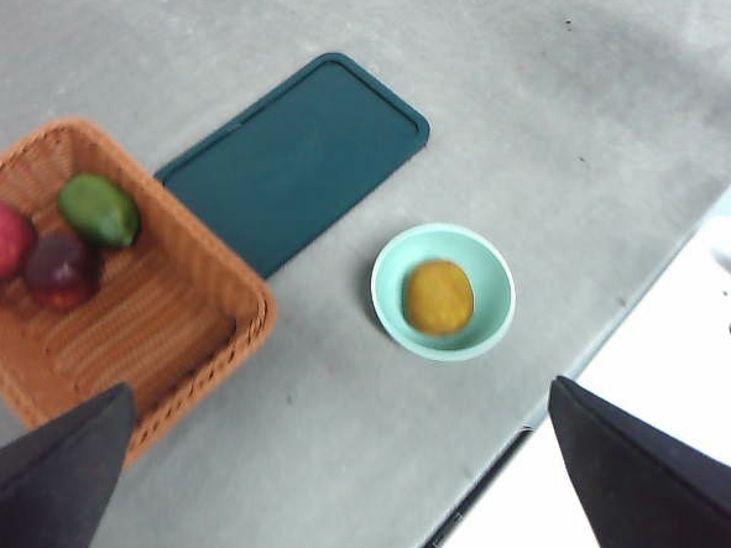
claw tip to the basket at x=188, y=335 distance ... 397 mm
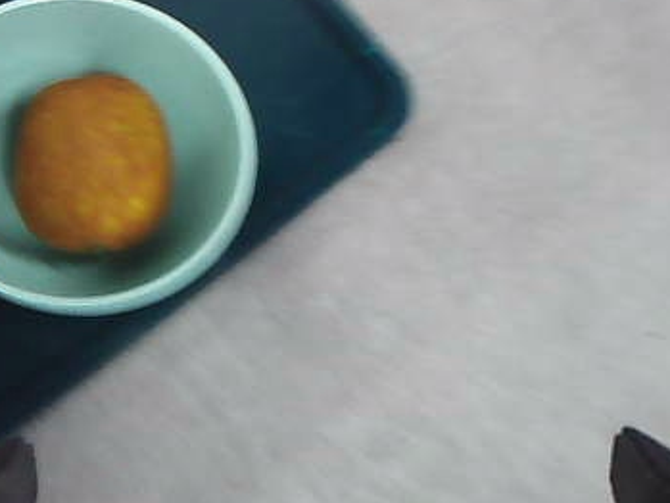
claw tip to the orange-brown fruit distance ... 229 mm
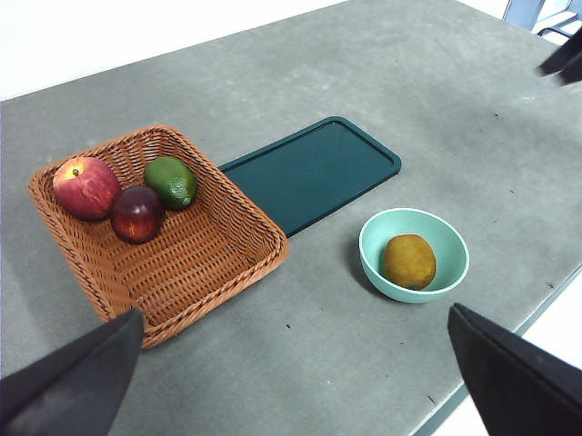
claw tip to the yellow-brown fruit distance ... 359 mm
